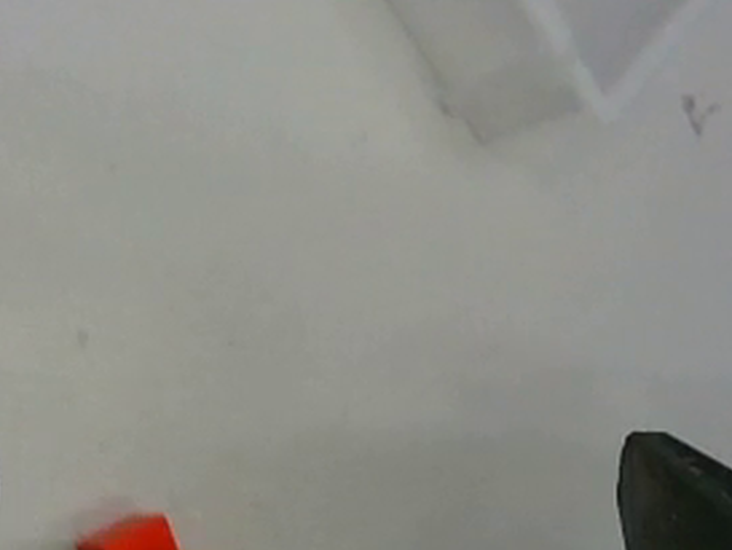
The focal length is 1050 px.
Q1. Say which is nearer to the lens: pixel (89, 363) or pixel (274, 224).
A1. pixel (89, 363)

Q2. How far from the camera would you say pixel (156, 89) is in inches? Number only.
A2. 15.8

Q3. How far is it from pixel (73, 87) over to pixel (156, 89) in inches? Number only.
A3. 1.3

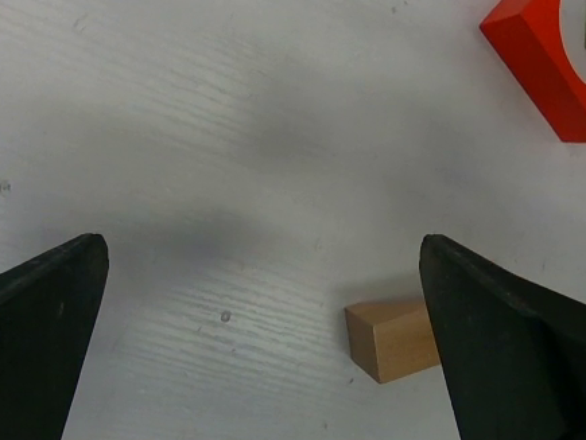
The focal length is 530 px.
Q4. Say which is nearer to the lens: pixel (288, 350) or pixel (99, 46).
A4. pixel (99, 46)

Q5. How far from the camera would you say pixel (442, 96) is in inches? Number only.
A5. 8.9

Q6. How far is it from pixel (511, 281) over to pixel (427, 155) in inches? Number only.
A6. 5.1

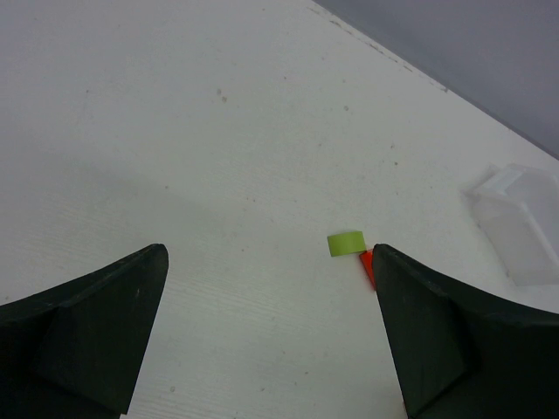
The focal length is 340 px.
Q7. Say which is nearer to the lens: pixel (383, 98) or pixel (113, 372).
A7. pixel (113, 372)

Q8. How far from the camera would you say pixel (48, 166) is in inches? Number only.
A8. 12.1

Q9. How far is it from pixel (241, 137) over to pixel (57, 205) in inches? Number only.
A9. 7.8

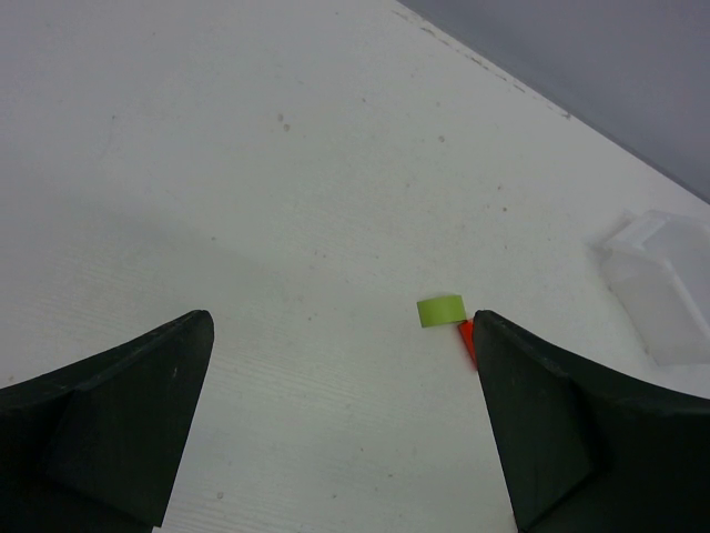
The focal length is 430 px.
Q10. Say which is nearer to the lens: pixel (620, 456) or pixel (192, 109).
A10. pixel (620, 456)

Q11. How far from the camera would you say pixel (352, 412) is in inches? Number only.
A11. 13.9

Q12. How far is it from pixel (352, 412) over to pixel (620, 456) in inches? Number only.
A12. 12.0

